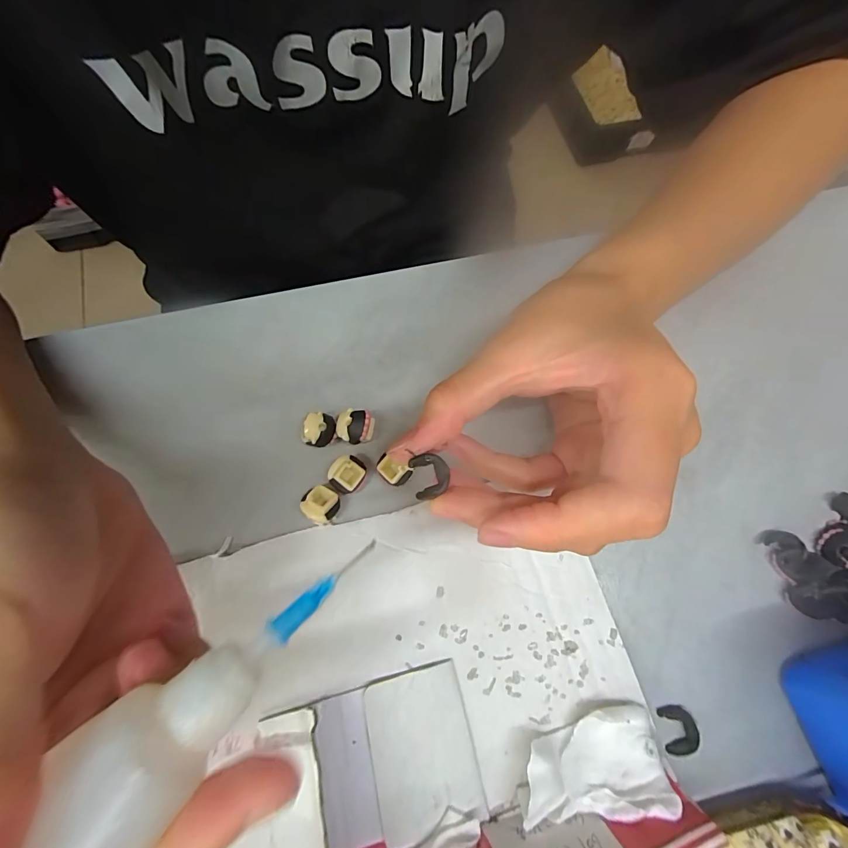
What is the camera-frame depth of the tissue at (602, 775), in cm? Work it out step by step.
Opposite edges: (528, 802), (681, 802)
Physical size across the line of sight ≈ 5.5 cm
Size in pixels = 681 - 528 = 153 px
Focal length ≈ 410 px
Depth = focal length * physical size / size in pixels = 410 * 5.5 / 153 = 14.7 cm
